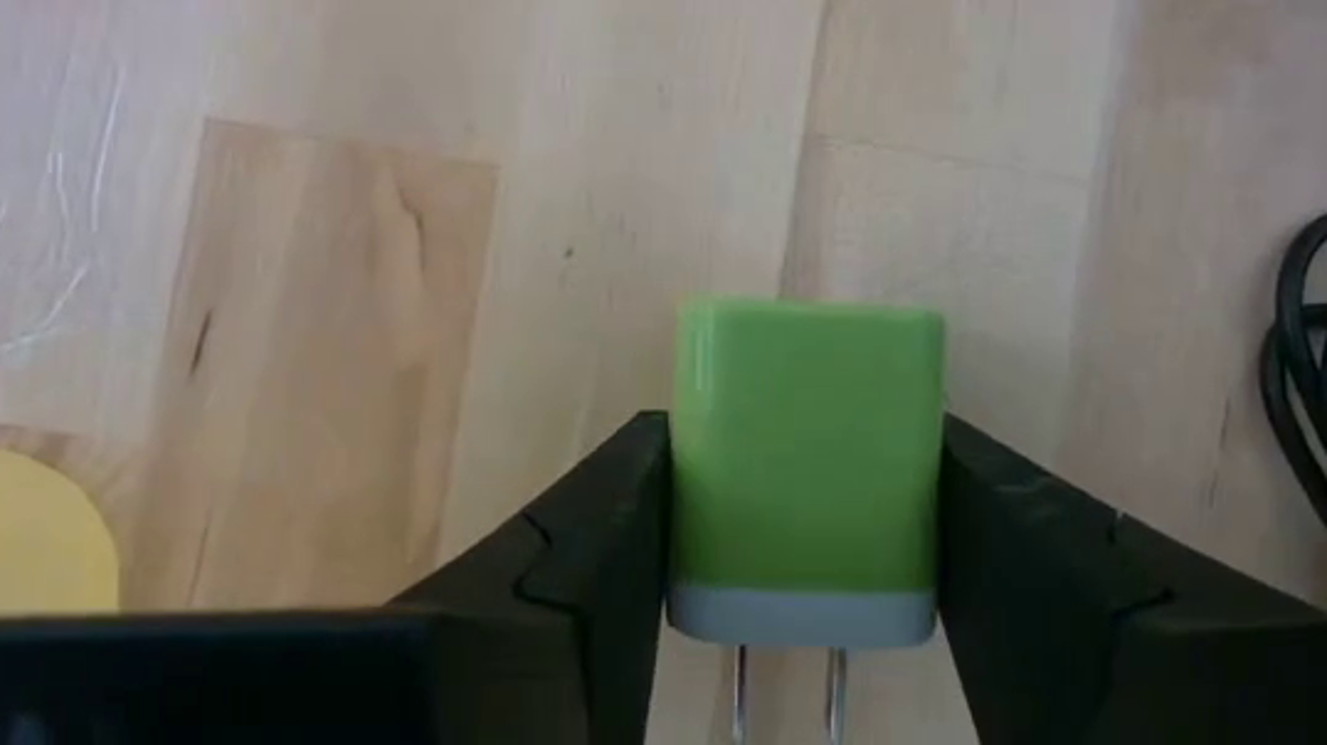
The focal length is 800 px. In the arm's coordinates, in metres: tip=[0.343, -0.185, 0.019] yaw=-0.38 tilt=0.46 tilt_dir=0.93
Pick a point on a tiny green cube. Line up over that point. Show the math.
Tiny green cube: at (807, 437)
Where the gripper would land: (796, 448)
Gap right in the picture ≈ -0.003 m
Gap up in the picture ≈ 0.003 m
Picture right, in the arm's axes = (cos(yaw), sin(yaw)) = (cos(-0.38), sin(-0.38)) = (0.929, -0.371)
Picture up, in the arm's axes = (-sin(yaw), cos(yaw)) = (0.371, 0.929)
Move = gap right × picture right + gap up × picture up = -0.003 × (0.929, -0.371) + 0.003 × (0.371, 0.929) = (-0.002, 0.004) m
New position = tip + move = (0.343, -0.185) + (-0.002, 0.004) = (0.341, -0.181) m
Distance to move = √((-0.002)² + 0.004²) = 0.004 m
Already lined up (within 0.02 m)? 0.004 < 0.02, so yes
